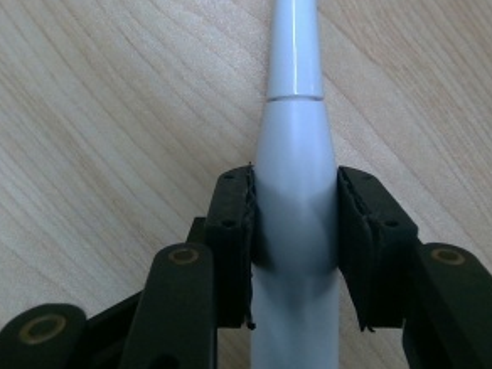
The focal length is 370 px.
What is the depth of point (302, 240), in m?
0.09
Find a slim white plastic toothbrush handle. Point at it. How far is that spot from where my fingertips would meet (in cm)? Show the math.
Where the fingertips would meet: pixel (292, 201), depth ~ 11.2 cm
Slim white plastic toothbrush handle: pixel (292, 140), depth ~ 8.7 cm
Forward = object depth - fingertip depth = 8.7 - 11.2 = -2.5 cm
Right of the fingertips ~ -0.2 cm
Down from the fingertips ~ -1.6 cm
Distance = sqrt(forward**2 + right**2 + down**2) = sqrt((-2.5)**2 + (-0.2)**2 + (-1.6)**2) = 3.0 cm
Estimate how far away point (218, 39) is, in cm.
10.9
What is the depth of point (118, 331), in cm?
6.6
